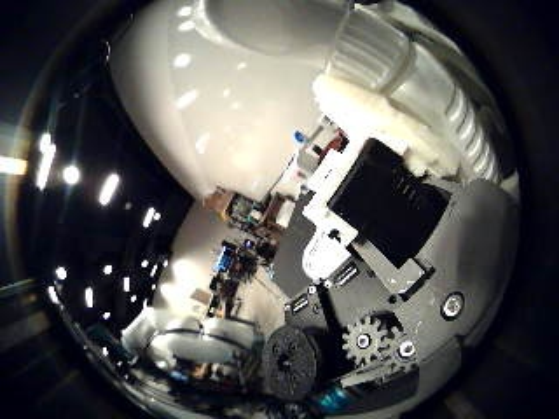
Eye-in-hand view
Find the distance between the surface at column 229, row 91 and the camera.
Maybe 706 mm.

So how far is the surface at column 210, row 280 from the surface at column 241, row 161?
My estimate is 5574 mm.

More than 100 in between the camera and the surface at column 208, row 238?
yes

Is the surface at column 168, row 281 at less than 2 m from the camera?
no

